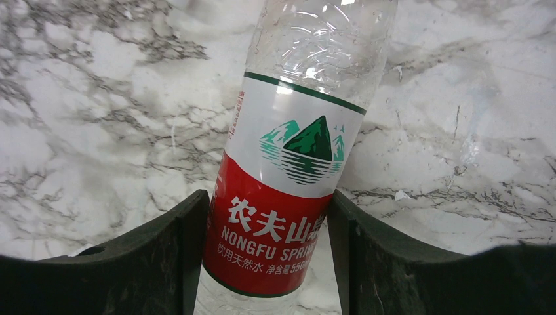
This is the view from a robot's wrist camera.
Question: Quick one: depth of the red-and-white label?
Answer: 0.108 m.

